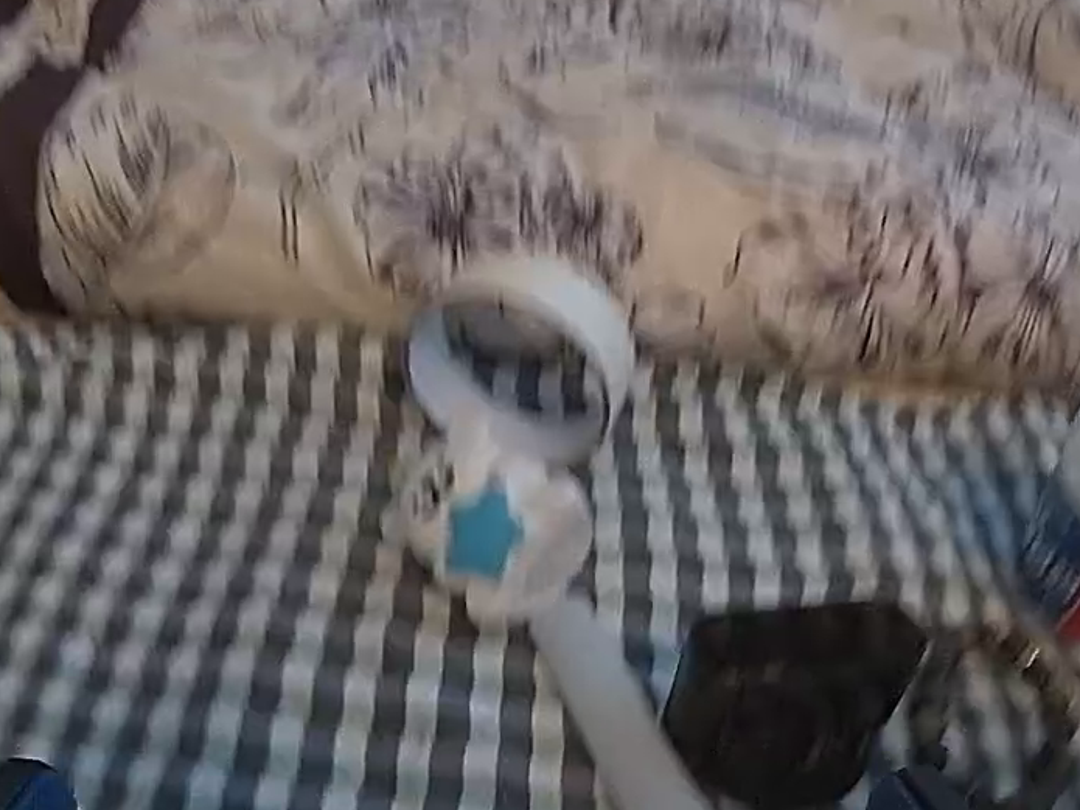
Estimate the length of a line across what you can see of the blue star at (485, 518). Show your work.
Real size ≈ 2.8 cm
Endpoints: (482, 578), (488, 484)
Size in the image = √((488 − 482)² + (578 − 484)²) = 94 px
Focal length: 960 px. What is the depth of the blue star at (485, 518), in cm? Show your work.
Depth = focal length × real size / size in the image = 960 × 2.8 / 94 = 28.6 cm
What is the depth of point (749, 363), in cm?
39.1
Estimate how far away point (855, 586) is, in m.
0.320
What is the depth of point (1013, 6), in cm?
48.3
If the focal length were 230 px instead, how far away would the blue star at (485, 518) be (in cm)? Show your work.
Depth = focal length × real size / size in the image = 230 × 2.8 / 94 = 6.9 cm
